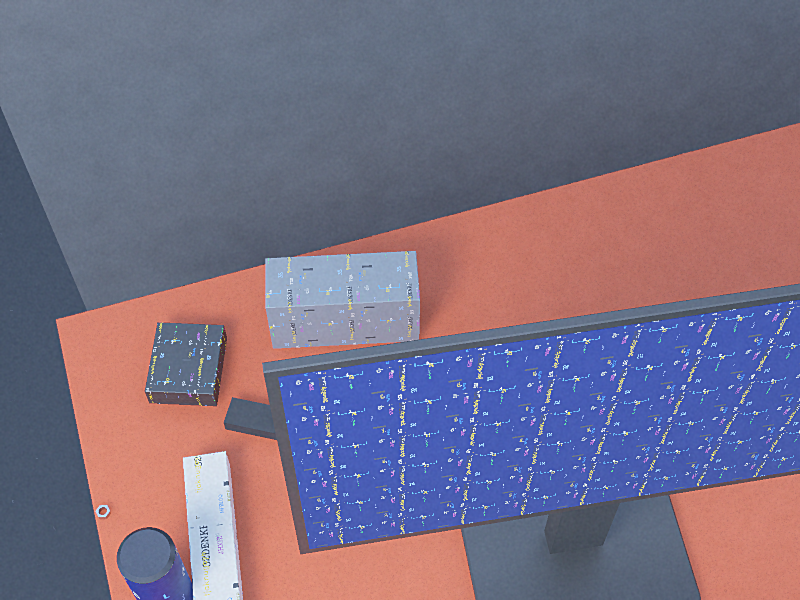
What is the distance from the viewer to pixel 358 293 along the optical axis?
1.272m

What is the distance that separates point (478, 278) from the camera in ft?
4.552

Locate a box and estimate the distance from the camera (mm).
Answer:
[342, 299], 1268 mm

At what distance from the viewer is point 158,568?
1.063 meters

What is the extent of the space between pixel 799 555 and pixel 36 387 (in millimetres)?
1475

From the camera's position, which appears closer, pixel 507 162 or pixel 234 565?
pixel 234 565

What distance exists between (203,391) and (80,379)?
0.489 ft

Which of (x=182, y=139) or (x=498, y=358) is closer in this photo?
(x=498, y=358)

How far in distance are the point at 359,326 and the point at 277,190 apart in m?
0.537

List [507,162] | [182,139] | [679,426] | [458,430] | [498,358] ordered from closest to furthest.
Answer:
[498,358]
[458,430]
[679,426]
[182,139]
[507,162]

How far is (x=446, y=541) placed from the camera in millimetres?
1216

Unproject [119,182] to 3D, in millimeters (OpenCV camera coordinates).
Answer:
(-392, -164, 1662)

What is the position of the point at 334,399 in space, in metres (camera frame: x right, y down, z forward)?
(-0.045, 0.068, 0.819)

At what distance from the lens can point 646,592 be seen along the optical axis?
3.864ft

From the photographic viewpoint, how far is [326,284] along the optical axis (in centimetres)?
127.8

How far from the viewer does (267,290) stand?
127.4 centimetres

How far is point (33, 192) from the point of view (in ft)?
8.039

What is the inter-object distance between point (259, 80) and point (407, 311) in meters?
0.468
